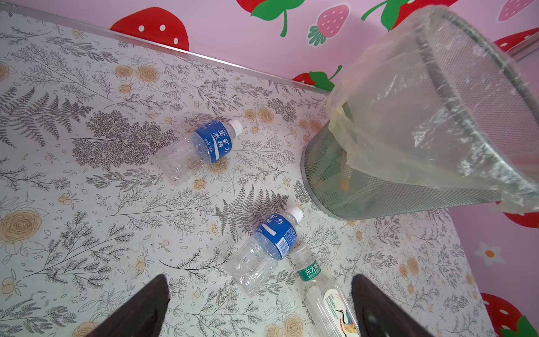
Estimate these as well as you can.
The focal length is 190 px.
**Determine how far the end effector tips are from the blue label at (x=212, y=131). Use m.**
approx. 0.275 metres

**Tell me the gap between the fingertips and the blue-labelled bottle at (x=251, y=264). Use m.**
approx. 0.249 metres

